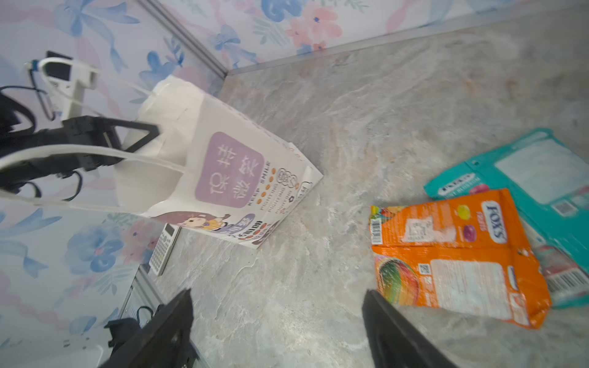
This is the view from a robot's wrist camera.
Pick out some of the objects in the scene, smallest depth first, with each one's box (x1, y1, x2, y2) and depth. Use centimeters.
- orange snack bag: [370, 189, 551, 328]; 23.6 cm
- white remote control: [149, 224, 180, 276]; 66.0 cm

